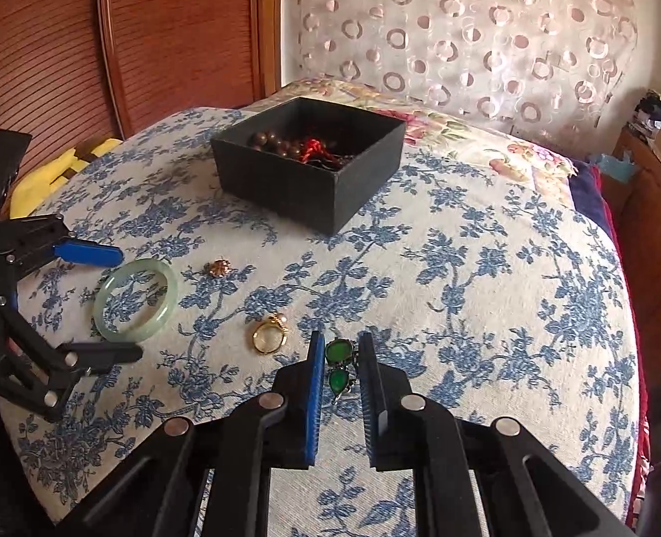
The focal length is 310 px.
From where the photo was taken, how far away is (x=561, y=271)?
8.38 inches

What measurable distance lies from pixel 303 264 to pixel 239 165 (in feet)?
0.331

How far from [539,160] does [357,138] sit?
1.102 meters

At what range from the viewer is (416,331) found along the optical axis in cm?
17.9

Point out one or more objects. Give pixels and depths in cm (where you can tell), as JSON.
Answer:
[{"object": "green stone pendant", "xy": [337, 352], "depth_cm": 12.4}, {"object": "box", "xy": [313, 179], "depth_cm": 20.2}, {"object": "wooden wall panel", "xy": [168, 19]}, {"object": "round cloth-covered table", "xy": [493, 279], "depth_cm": 20.7}]

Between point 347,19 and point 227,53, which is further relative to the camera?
point 347,19

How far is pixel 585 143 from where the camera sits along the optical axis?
136.6 centimetres

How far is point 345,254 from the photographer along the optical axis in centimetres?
22.2

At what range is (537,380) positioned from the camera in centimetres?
15.2

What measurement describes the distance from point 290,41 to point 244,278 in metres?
2.400

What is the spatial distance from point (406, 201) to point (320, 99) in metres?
1.152

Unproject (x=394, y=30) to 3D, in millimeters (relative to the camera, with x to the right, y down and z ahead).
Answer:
(400, -1543, 1524)

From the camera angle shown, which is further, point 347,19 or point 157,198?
point 347,19

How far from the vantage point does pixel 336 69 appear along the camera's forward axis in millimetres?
1900

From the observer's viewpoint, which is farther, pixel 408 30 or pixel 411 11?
pixel 408 30

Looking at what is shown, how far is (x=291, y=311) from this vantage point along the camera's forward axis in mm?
188

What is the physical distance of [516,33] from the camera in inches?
45.94

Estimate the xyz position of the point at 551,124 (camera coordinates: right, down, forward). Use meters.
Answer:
(1.415, -0.932, 1.433)
